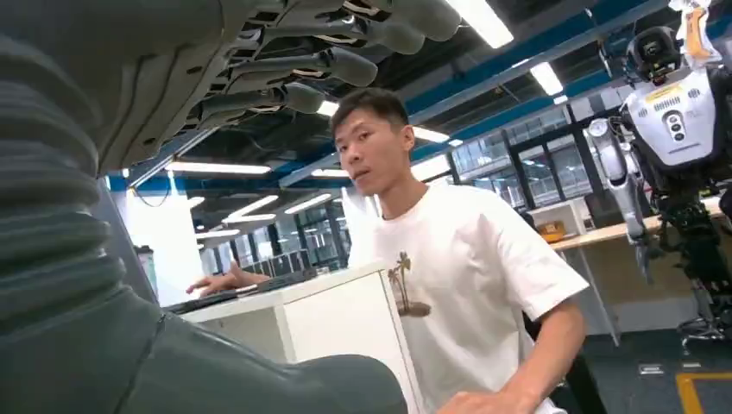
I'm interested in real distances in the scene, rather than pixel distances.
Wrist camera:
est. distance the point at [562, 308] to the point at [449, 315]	21 cm.
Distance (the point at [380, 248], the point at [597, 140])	140 cm.
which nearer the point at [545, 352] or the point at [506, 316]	The point at [545, 352].
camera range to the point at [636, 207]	166 cm.
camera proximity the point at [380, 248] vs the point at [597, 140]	The point at [380, 248].
